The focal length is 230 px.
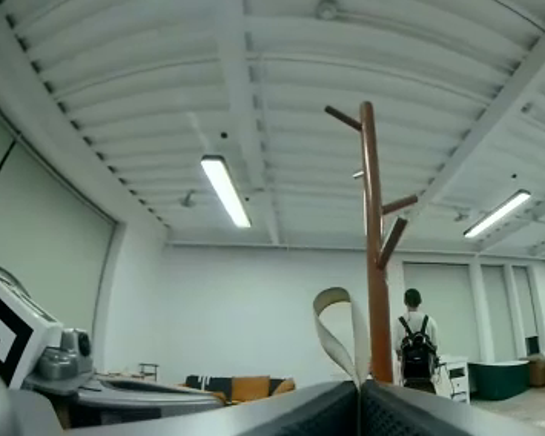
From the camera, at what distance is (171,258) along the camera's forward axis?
4.70 metres

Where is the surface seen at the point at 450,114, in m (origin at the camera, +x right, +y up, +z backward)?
(1.547, 1.074, -1.716)

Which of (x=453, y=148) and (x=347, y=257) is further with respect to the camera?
(x=347, y=257)

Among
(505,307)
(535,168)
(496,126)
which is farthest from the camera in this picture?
(505,307)

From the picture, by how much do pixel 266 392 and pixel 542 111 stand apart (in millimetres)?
5105

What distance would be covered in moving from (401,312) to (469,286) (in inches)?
76.13

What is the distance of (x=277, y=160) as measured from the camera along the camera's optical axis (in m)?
2.77

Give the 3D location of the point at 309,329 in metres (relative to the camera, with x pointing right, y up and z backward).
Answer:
(0.552, -1.911, -3.718)

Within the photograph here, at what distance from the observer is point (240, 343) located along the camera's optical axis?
3822 mm

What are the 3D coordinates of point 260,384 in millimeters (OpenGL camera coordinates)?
(-363, -2574, -3223)

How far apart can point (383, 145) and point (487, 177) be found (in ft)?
5.09

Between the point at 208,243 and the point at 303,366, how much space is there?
279.0cm

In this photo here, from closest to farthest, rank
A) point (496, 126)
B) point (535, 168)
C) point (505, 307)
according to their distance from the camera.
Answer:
point (496, 126) < point (535, 168) < point (505, 307)

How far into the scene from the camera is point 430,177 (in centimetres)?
247.8

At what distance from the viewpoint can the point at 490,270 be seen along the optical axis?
3735 millimetres

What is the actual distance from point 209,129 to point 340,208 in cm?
204.1

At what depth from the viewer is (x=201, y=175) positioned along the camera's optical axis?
323.3 cm

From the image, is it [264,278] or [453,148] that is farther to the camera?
[264,278]

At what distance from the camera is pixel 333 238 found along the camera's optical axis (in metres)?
4.19

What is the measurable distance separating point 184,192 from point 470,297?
5.84 metres

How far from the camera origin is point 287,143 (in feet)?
8.30

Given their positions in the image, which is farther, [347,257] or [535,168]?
[347,257]

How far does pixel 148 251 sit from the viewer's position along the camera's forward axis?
13.881 ft
